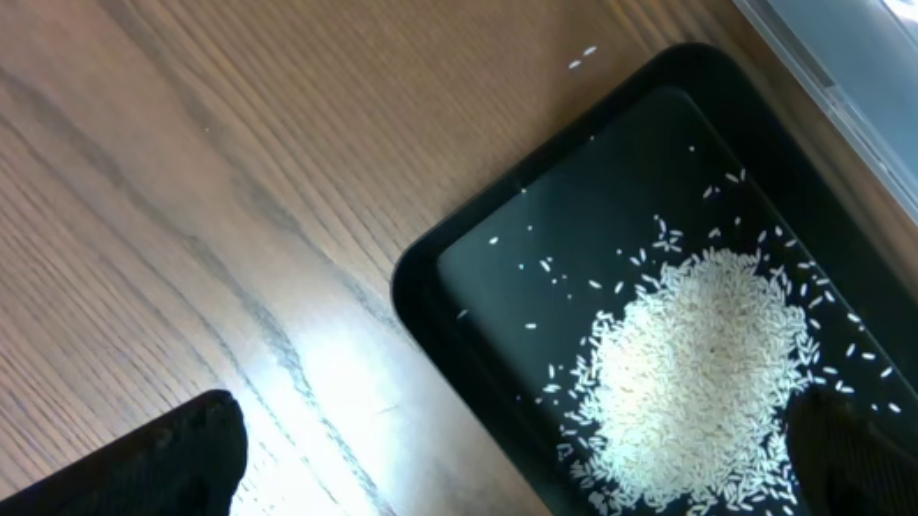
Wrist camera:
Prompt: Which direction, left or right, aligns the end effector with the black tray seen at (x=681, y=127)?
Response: right

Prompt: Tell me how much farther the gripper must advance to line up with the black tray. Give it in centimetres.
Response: approx. 20.8 cm

